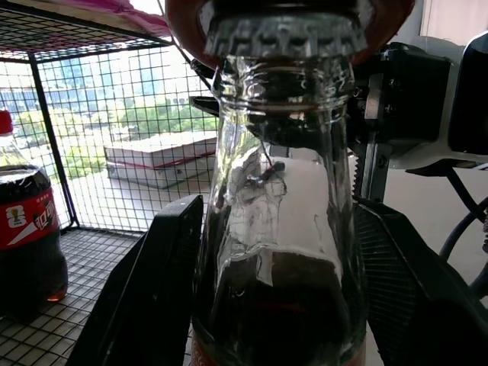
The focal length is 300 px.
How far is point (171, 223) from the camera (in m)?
0.07
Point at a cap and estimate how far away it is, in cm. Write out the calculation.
Location: (5, 120)
Edge pixels: (6, 110), (6, 133)
Apparent size = 133 - 110 = 23 px
Actual size ≈ 1.5 cm
Distance from the camera = focal length · actual size / apparent size = 300 · 1.5 / 23 = 19.6 cm
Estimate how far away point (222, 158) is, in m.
0.07
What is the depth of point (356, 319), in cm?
6.7
